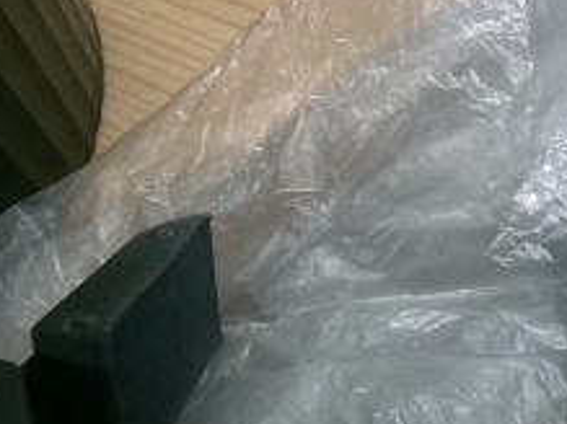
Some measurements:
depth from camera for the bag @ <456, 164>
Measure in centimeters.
9.9 cm
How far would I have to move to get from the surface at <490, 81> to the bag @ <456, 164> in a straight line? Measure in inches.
0.7 in
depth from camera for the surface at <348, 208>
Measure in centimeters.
10.4 cm
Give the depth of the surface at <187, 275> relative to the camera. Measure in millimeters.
82 mm
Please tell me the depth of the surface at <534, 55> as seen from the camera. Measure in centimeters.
9.9 cm
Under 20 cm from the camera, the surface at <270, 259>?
yes
